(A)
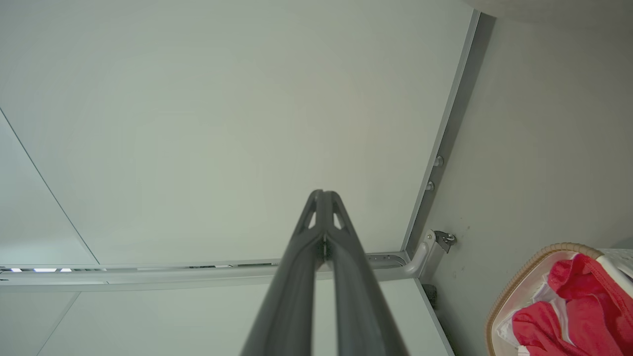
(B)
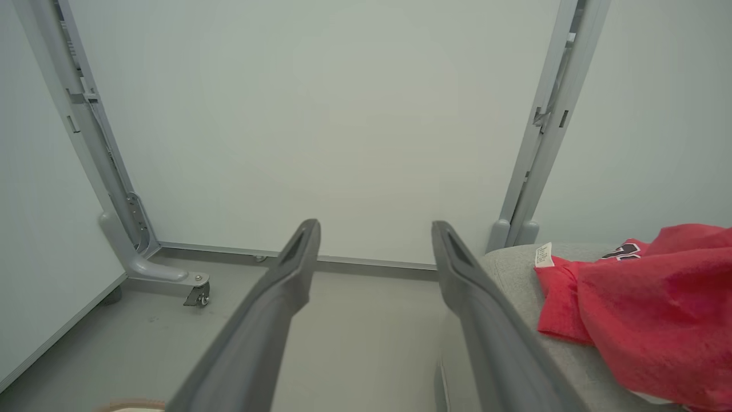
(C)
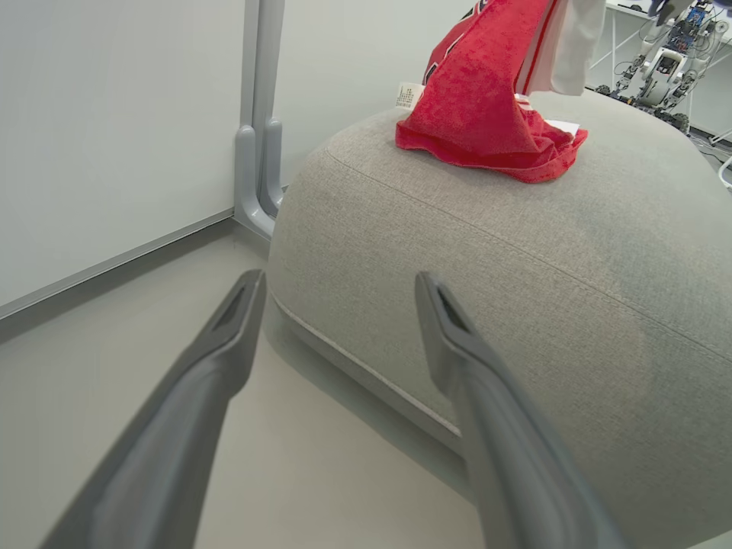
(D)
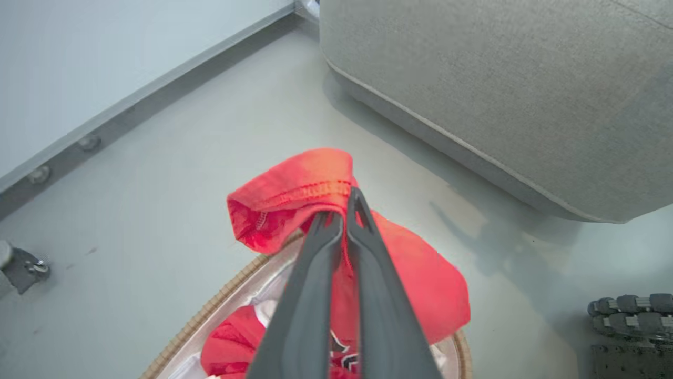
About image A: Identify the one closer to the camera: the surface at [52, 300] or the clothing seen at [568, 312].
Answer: The clothing seen at [568, 312].
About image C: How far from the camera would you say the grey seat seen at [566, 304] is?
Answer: About 32.5cm.
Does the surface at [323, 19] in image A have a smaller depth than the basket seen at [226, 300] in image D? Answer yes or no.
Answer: No.
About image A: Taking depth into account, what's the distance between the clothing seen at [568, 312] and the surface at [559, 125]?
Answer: About 32.1cm.
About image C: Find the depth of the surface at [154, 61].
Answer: About 42.3cm.
